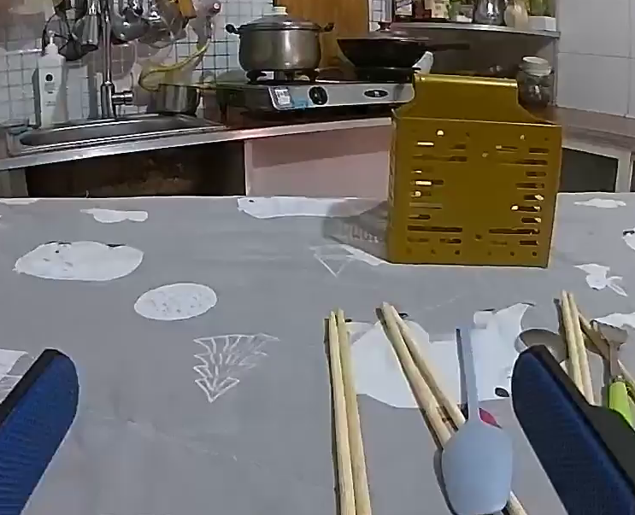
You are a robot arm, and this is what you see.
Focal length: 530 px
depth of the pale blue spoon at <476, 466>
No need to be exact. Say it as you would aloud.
Twenty-two centimetres.
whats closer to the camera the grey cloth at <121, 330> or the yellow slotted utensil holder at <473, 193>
The grey cloth.
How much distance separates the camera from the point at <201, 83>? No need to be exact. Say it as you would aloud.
One hundred sixty-seven centimetres.
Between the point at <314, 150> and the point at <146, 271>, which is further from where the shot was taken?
The point at <314, 150>.
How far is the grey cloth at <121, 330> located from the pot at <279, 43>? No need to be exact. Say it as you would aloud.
One hundred twenty-six centimetres.
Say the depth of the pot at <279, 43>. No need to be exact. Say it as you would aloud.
One hundred forty-one centimetres.
